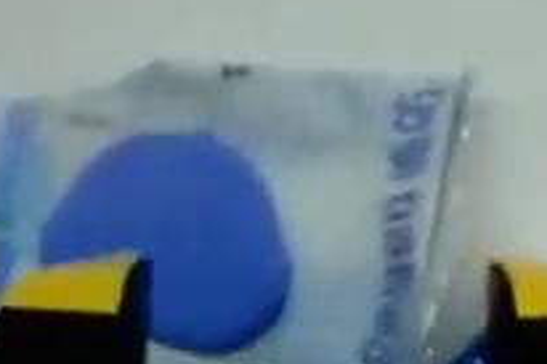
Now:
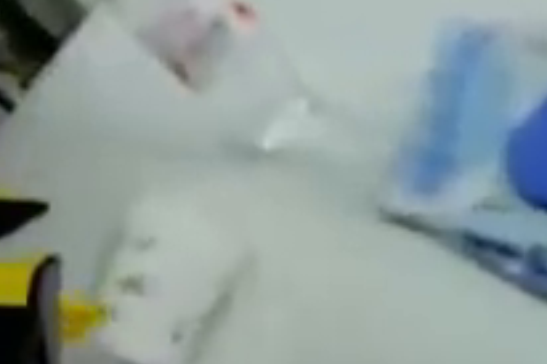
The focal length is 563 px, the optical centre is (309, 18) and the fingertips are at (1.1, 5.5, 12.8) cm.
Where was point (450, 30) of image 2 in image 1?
out of view
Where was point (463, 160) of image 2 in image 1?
[17, 252]
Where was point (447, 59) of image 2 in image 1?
out of view
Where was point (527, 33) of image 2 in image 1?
[64, 107]
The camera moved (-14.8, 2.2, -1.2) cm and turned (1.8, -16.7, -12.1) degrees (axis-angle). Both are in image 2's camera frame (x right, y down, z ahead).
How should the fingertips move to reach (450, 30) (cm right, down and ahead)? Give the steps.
In image 1: out of view, so can't triangulate
Depth ≈ 27.8 cm
Right of the camera = (x − centre x) × depth ÷ focal length = (450 − 309) × 27.8 ÷ 563 = 7.0 cm
Down from the camera = (y − centre y) × depth ÷ focal length = (30 − 18) × 27.8 ÷ 563 = 0.6 cm
From the fingertips = (right, down, depth) − fingertips = (7.0, 0.6, 27.8) − (1.1, 5.5, 12.8) = (5.9, -4.9, 15.0) cm
Between the fingers? no
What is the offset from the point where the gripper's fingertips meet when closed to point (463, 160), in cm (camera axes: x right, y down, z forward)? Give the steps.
In image 1: (17, 252)
Lens distortion: too large to triangulate
Depth ≈ 24.0 cm
Right of the camera ≈ 6.9 cm
Down from the camera ≈ 6.4 cm
From the fingertips = (right, down, depth) − fingertips = (6.9, 6.4, 24.0) − (1.1, 5.5, 12.8) = (5.8, 0.9, 11.2) cm
Between the fingers? no
